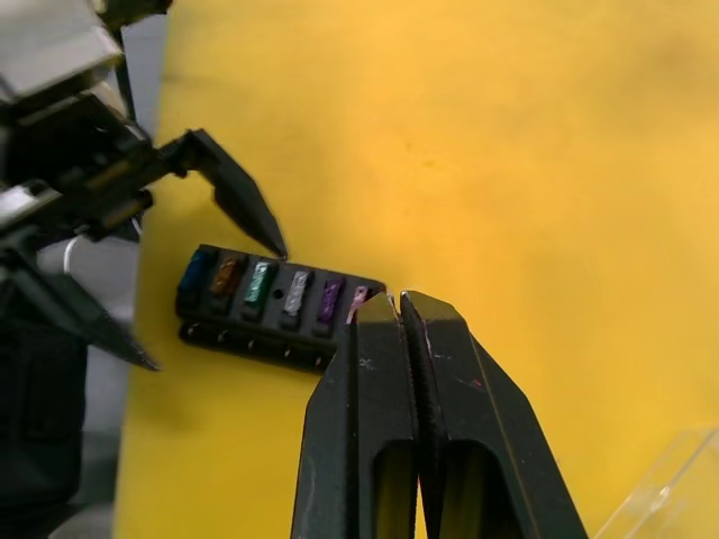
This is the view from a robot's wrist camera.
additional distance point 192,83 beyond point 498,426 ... 235 mm
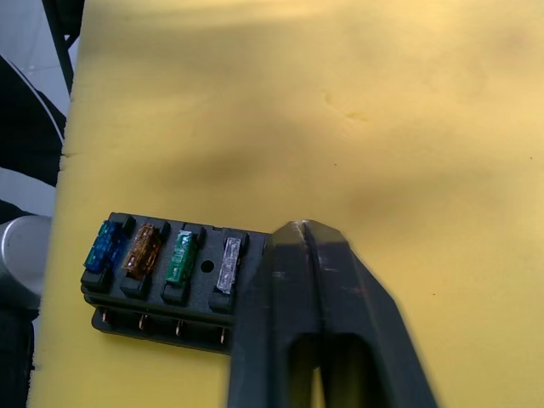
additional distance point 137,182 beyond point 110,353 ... 39 mm
